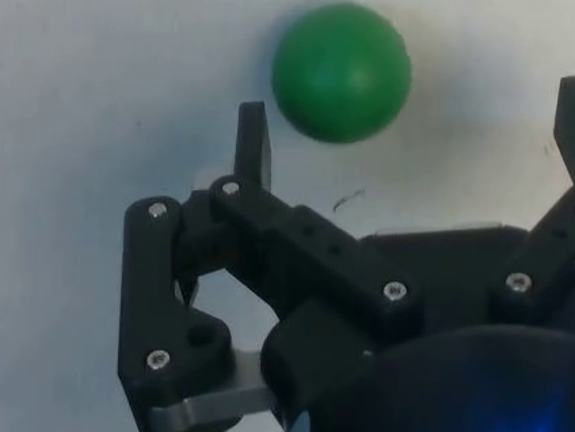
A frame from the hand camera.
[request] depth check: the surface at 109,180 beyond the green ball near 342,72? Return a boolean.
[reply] True
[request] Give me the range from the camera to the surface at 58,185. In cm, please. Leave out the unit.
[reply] 32.6
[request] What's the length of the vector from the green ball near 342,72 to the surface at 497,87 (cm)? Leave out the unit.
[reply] 7.3
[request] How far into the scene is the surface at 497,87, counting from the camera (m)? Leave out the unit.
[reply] 0.288
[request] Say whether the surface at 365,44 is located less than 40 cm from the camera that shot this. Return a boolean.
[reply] True
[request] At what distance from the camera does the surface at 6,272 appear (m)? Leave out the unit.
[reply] 0.358
